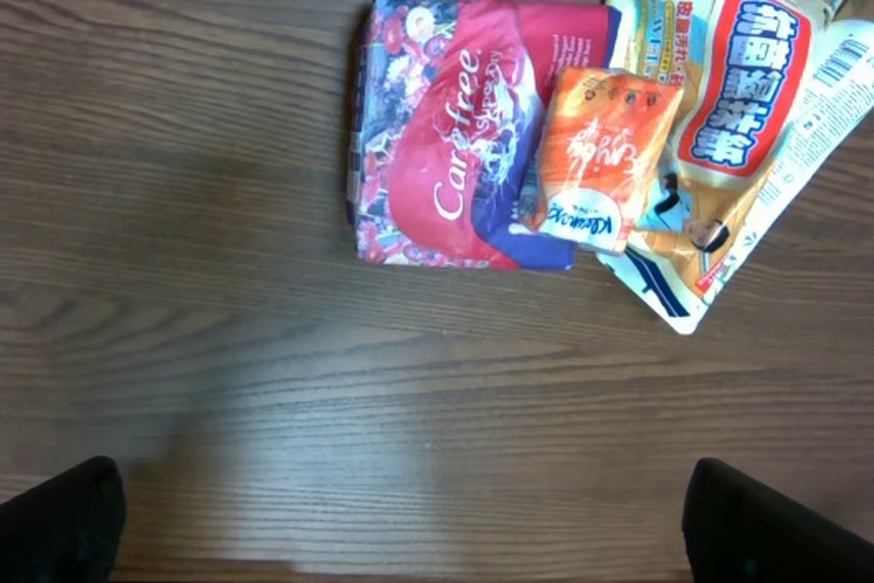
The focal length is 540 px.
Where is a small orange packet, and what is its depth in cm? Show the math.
Location: (612, 113)
Opposite edges: (573, 240), (624, 74)
Size in pixels = sqrt((624 - 573)^2 + (240 - 74)^2) = 174 px
Physical size: about 7.4 cm
Depth = focal length * physical size / size in pixels = 540 * 7.4 / 174 = 23.0 cm
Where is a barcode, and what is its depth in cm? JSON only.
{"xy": [850, 52], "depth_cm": 28.2}
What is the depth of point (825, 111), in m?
0.29
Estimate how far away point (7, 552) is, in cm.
7.0
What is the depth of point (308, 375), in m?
0.34
